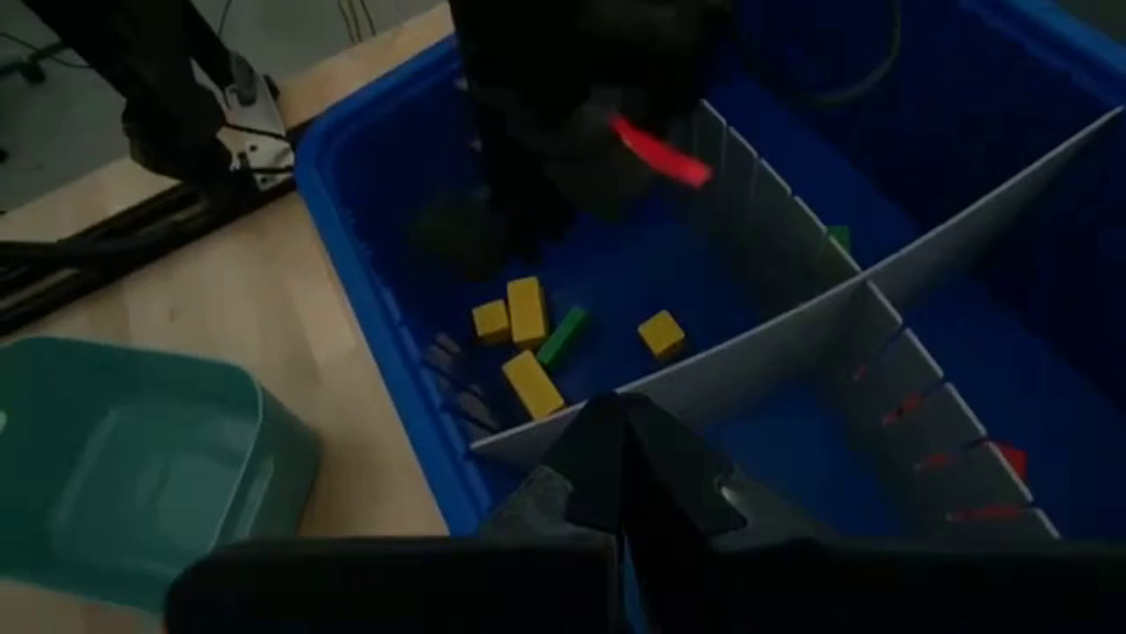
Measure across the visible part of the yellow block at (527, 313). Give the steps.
Real size ≈ 6.4 cm
Edges: (524, 279), (531, 347)
Size in pixels = √((531 − 524)² + (347 − 279)²) = 68 px
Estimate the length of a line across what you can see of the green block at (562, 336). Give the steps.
Real size ≈ 5.9 cm
Edges: (541, 364), (583, 311)
Size in pixels = √((583 − 541)² + (364 − 311)²) = 68 px
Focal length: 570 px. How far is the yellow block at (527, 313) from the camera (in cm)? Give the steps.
Distance = focal length × real size / size in pixels = 570 × 6.4 / 68 = 53.6 cm
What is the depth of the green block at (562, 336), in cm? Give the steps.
Distance = focal length × real size / size in pixels = 570 × 5.9 / 68 = 49.5 cm
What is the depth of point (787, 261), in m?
0.394
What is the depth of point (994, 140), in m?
0.378
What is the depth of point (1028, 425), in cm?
41.9
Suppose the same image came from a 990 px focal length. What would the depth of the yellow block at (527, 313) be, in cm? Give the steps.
Distance = focal length × real size / size in pixels = 990 × 6.4 / 68 = 93.2 cm
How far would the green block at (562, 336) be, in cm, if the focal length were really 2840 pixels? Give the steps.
Distance = focal length × real size / size in pixels = 2840 × 5.9 / 68 = 246.4 cm
